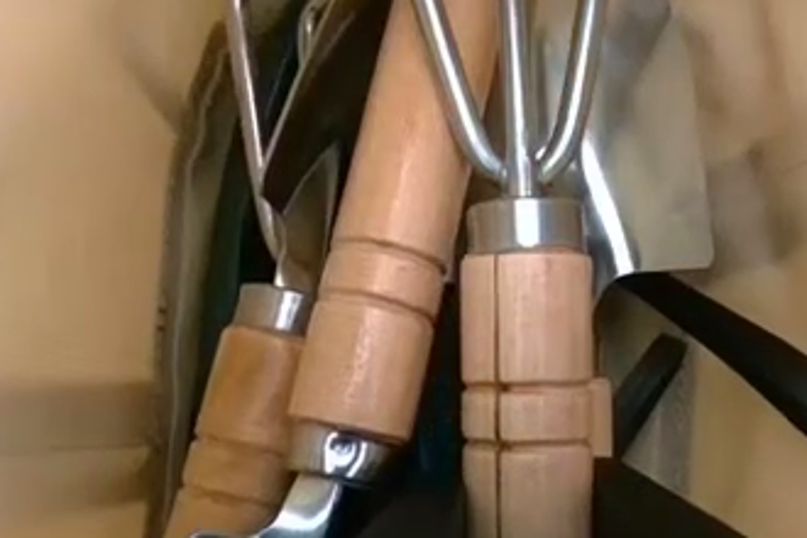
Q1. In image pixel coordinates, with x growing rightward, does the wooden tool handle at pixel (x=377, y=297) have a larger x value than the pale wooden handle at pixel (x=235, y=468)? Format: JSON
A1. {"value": "yes"}

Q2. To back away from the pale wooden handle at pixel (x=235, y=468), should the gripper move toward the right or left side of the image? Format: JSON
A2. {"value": "right"}

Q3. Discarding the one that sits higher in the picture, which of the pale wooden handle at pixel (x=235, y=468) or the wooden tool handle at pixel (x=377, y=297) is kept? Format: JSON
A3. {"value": "the pale wooden handle"}

